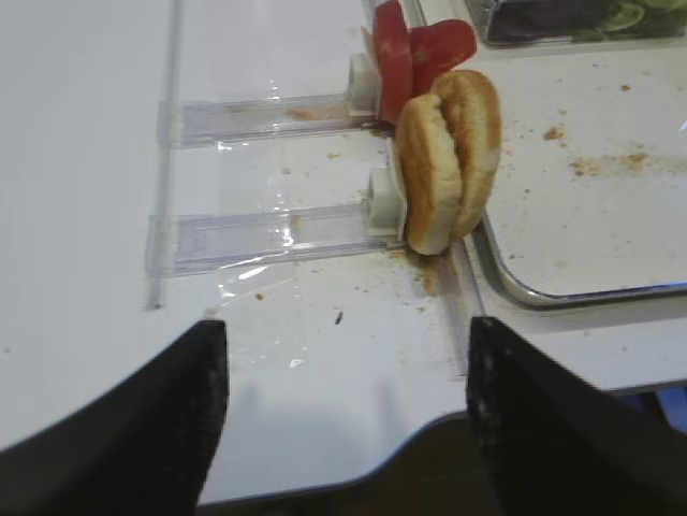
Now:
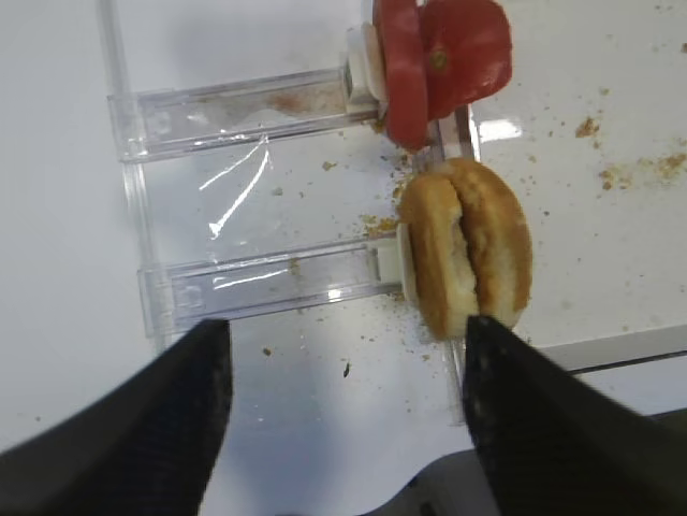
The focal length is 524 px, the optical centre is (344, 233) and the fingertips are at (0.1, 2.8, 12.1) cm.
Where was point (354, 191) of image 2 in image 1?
[354, 174]
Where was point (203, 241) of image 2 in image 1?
[214, 203]
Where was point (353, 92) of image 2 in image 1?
[354, 94]
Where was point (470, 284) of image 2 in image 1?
[451, 142]
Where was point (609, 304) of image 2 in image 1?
[601, 265]
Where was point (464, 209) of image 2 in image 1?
[443, 99]
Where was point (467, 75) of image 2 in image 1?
[443, 56]
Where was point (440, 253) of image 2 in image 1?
[424, 126]
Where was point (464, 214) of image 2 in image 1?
[443, 101]
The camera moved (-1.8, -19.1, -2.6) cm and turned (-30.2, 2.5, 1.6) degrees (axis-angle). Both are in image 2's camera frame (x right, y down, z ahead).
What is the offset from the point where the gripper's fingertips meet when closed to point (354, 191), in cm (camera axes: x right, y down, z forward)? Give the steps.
Same point in image 1: (354, 174)
Lens distortion: small
With the camera's turn undone = (354, 174) rotated by (30.2, -2.5, -1.6) degrees = (324, -157)
Parallax in y = -157 − 191 = -348 px
Pixels from centre = -157 − 233 = -390 px
Depth = (focal length × move down − pixels from centre × move ahead) / parallax = (524 × (-19.1) − (-390) × (-2.6)) / (-348) = (-10008.4 − 1014) / (-348) = -11022.4 / (-348) = 31.7 cm
Right of the camera = (x − centre x) × depth / focal length = (354 − 344) × 31.7 / 524 = 0.6 cm
Down from the camera = (y − centre y) × depth / focal length = (191 − 233) × 31.7 / 524 = -2.5 cm
Offset = (right, down, depth) − fingertips = (0.6, -2.5, 31.7) − (0.1, 2.8, 12.1) = (0.5, -5.3, 19.6) cm
Between the fingers? no
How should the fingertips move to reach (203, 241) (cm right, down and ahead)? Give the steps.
Same point in image 1: (214, 203)
Lens distortion: small
With the camera's turn undone = (214, 203) rotated by (30.2, -2.5, -1.6) degrees = (155, -111)
Parallax in y = -111 − 241 = -352 px
Pixels from centre = -111 − 233 = -344 px
Depth = (focal length × move down − pixels from centre × move ahead) / parallax = (524 × (-19.1) − (-344) × (-2.6)) / (-352) = (-10008.4 − 894.4) / (-352) = -10902.8 / (-352) = 31.0 cm
Right of the camera = (x − centre x) × depth / focal length = (203 − 344) × 31.0 / 524 = -8.3 cm
Down from the camera = (y − centre y) × depth / focal length = (241 − 233) × 31.0 / 524 = 0.5 cm
Offset = (right, down, depth) − fingertips = (-8.3, 0.5, 31.0) − (0.1, 2.8, 12.1) = (-8.4, -2.3, 18.9) cm
Between the fingers? no
